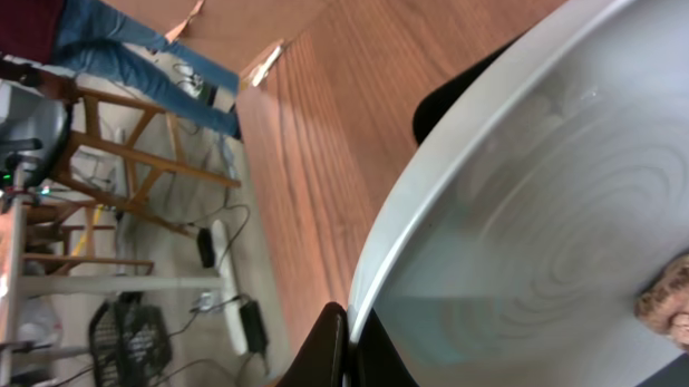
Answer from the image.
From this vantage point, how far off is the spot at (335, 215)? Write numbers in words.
thirty-seven centimetres

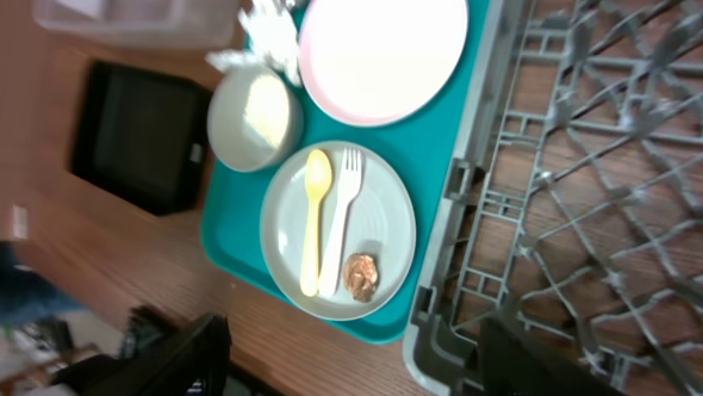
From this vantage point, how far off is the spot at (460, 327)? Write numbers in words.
thirty-five centimetres

